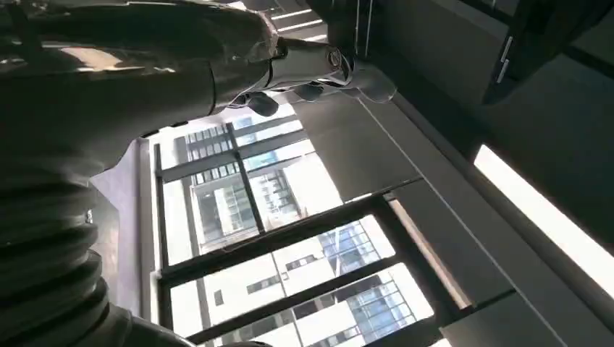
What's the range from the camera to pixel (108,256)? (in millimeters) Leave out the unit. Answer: 806
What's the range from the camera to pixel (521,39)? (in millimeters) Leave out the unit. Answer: 634
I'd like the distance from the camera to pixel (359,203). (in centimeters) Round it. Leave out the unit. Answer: 281
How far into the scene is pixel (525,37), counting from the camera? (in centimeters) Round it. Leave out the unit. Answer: 63
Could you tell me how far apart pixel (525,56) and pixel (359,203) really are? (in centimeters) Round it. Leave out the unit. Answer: 221
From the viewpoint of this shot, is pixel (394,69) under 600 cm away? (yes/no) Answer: Yes.
